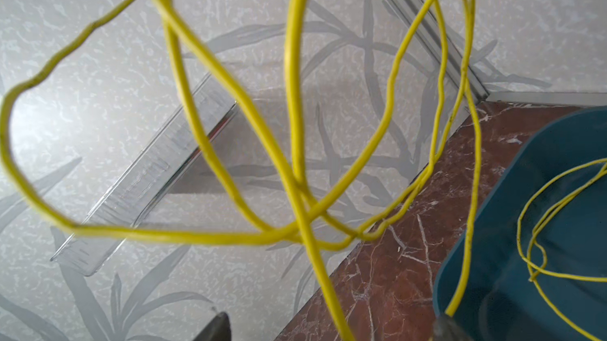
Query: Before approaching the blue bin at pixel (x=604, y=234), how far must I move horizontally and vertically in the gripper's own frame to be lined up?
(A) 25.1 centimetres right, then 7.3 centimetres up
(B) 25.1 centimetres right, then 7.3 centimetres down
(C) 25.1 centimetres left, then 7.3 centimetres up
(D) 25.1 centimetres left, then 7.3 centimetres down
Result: (B) 25.1 centimetres right, then 7.3 centimetres down
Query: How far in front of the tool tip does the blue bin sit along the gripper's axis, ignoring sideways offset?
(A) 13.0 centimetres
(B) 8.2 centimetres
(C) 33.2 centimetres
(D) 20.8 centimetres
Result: (A) 13.0 centimetres
